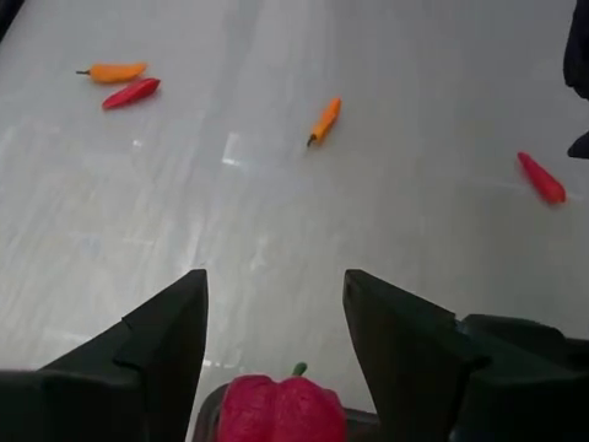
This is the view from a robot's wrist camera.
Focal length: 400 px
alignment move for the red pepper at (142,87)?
I'd say 4.2 inches to the left and 1.9 inches up.
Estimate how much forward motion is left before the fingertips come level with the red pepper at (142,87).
12.2 inches in the pointing direction.
